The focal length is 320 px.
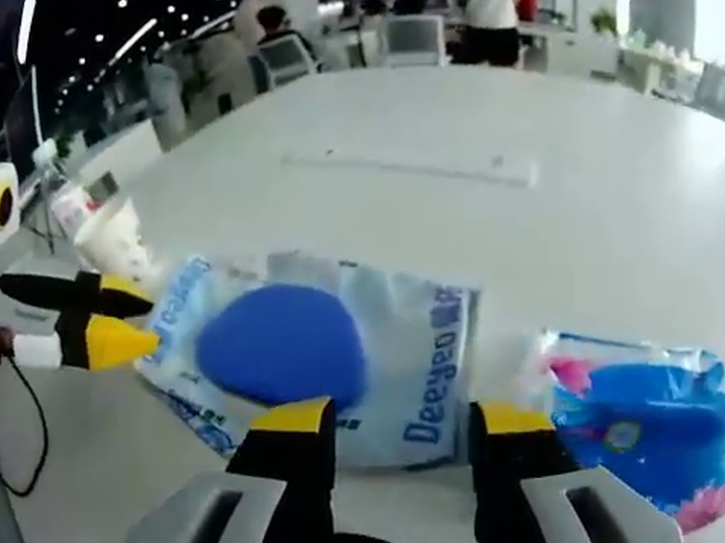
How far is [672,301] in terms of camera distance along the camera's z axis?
138 mm

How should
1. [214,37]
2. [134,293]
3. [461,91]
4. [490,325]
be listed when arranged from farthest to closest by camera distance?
[214,37], [461,91], [134,293], [490,325]

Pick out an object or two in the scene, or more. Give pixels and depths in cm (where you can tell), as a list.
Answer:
- packet (308, 348): 16.5 cm
- blue-pink bag (657, 420)

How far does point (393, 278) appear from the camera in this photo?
0.192m

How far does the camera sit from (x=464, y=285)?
192 mm

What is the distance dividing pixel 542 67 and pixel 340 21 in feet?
6.820

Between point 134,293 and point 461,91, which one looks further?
point 461,91

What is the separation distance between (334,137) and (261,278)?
0.280m

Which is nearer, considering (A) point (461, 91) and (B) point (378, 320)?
(B) point (378, 320)

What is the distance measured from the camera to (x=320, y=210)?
28.7cm

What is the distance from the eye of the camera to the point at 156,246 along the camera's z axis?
1.033ft

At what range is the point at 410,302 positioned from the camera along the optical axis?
173mm

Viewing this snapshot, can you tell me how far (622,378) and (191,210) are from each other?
427mm

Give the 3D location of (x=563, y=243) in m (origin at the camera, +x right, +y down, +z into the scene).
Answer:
(0.143, -0.020, 0.198)

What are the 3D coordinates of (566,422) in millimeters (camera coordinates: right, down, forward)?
(72, 56, 90)

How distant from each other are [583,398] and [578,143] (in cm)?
34.3

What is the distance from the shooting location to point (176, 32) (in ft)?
10.697

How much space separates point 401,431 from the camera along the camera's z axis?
120mm
